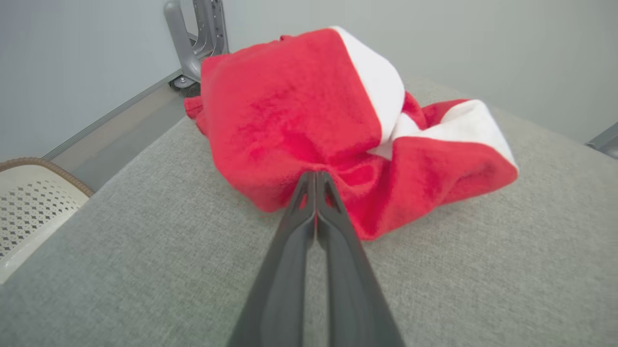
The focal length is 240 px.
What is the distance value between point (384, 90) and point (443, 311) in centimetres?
11.7

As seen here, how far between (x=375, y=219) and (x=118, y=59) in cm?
57.5

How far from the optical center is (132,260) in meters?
0.113

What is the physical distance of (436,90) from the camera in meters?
0.229

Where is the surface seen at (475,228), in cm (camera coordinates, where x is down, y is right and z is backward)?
(3.8, 10.1, -14.0)

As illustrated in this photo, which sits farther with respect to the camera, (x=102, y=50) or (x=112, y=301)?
(x=102, y=50)

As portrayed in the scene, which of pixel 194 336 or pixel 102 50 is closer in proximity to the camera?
pixel 194 336

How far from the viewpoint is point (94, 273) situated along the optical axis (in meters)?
0.109

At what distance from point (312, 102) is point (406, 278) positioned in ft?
0.344

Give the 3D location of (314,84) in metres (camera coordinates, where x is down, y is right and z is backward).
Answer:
(-0.045, 0.003, -0.128)

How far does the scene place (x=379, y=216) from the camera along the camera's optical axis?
0.123m

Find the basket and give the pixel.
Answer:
[34,202]

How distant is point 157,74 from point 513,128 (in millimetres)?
655

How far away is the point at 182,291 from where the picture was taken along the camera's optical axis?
4.23 inches

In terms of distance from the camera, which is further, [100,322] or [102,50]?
[102,50]

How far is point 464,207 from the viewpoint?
5.88 inches

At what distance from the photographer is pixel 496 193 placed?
159 mm

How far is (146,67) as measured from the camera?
50.7cm
